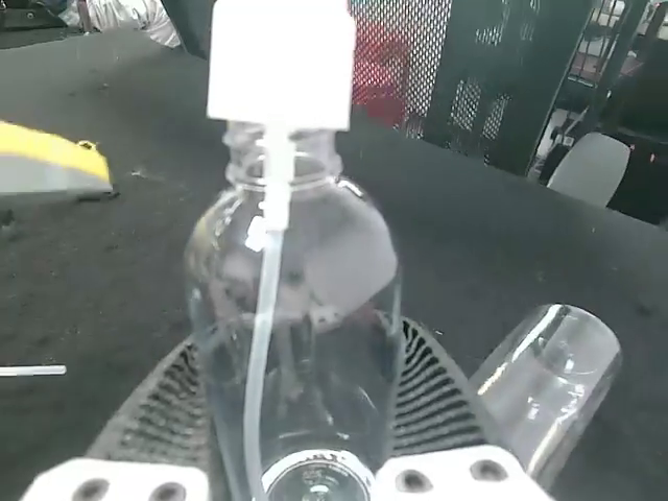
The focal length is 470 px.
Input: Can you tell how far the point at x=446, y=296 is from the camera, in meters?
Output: Roughly 0.246 meters from the viewpoint.
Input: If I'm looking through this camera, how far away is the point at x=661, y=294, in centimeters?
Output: It's roughly 26.3 centimeters from the lens.
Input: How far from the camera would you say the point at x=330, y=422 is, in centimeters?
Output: That's 13.2 centimeters.
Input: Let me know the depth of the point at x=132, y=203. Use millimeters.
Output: It's about 280 millimeters away.
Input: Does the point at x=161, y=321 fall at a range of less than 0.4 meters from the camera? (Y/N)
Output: Y
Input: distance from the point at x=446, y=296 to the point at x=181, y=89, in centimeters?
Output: The distance is about 29.6 centimeters.
